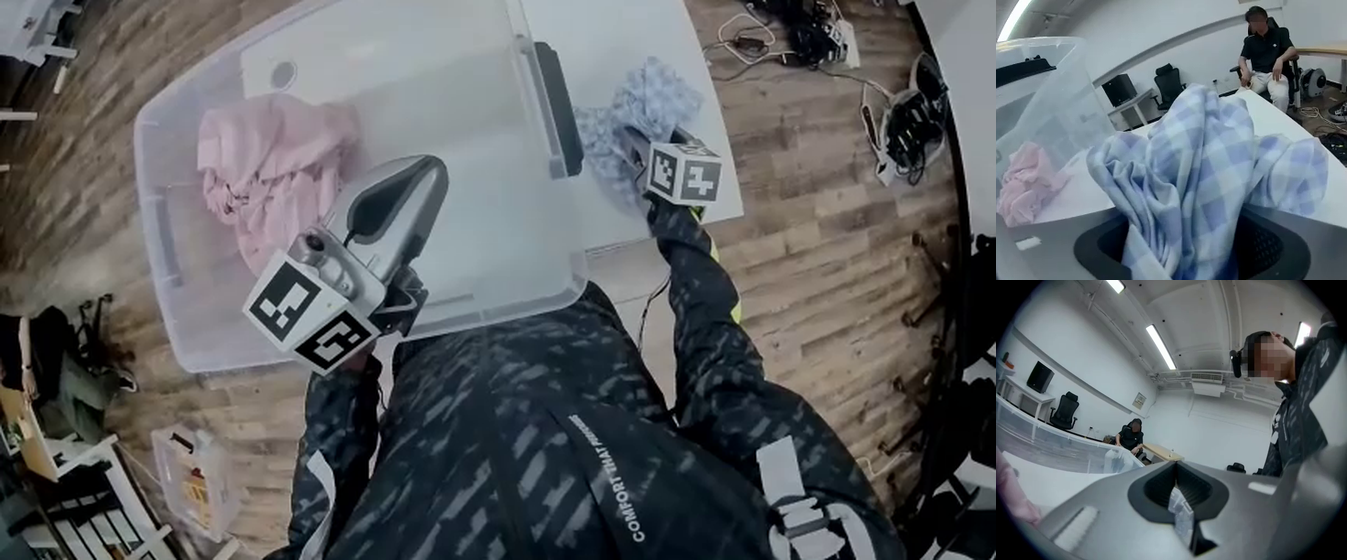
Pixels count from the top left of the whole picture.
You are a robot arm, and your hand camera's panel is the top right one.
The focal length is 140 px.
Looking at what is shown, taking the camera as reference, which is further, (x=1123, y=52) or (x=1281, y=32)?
(x=1123, y=52)

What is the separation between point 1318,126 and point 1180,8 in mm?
2715

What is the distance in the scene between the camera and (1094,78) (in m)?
2.796

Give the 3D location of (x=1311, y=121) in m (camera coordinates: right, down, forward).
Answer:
(1.464, -0.173, 1.025)

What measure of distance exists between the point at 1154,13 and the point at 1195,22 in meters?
0.769

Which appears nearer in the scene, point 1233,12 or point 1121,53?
point 1233,12

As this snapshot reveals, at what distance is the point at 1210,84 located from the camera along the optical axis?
8.516ft

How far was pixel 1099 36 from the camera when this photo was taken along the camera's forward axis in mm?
2263

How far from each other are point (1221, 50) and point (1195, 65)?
1.915 feet

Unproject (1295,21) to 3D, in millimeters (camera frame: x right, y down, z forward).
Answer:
(2073, -2057, 1341)

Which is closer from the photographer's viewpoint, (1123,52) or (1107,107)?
(1123,52)

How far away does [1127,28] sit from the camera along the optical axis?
7.037 ft

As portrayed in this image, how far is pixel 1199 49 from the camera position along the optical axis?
7.386 feet

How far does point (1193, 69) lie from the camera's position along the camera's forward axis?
2.494m

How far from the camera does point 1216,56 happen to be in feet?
7.469

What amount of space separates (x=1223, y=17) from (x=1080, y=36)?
2884 millimetres

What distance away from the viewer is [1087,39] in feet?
7.588
